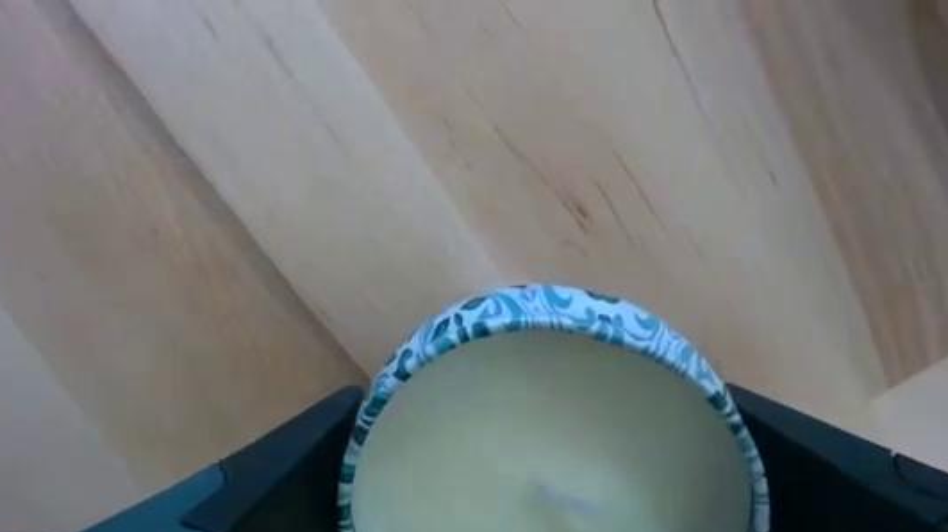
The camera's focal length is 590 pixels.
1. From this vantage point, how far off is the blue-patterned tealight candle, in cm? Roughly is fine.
9 centimeters
